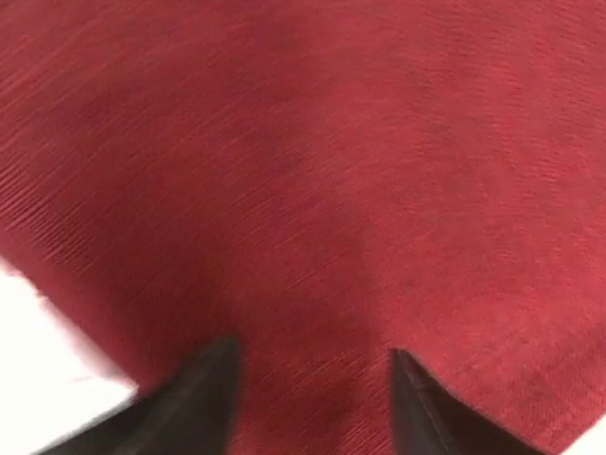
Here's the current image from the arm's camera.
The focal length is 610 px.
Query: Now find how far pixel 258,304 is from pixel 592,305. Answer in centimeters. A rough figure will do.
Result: 10 centimeters
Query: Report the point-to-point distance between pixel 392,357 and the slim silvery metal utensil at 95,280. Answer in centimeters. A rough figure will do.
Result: The camera can't see the slim silvery metal utensil from here.
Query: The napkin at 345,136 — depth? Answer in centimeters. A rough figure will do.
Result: 13 centimeters
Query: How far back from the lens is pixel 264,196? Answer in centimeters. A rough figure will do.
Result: 13 centimeters
